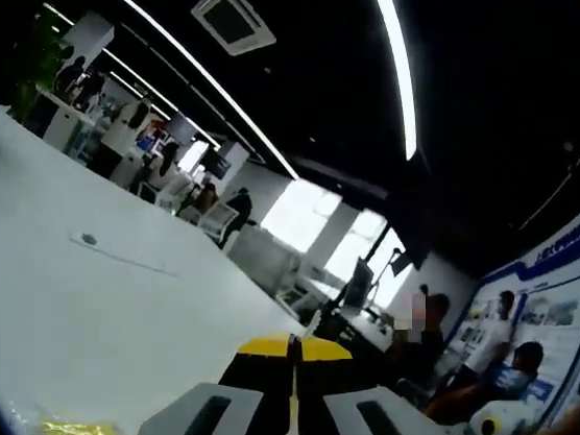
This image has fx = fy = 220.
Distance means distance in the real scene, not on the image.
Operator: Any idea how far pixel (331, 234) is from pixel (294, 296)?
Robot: Just about 296.6 centimetres.
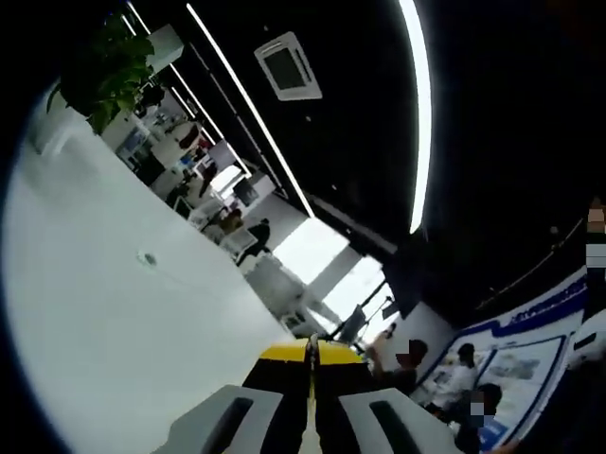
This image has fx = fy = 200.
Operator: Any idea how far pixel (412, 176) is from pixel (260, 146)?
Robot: Just about 415.6 centimetres.
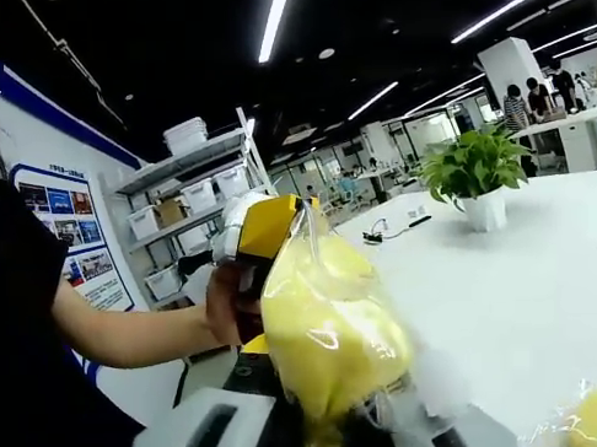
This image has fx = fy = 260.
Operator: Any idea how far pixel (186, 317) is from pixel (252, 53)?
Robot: Just about 311.1 centimetres.
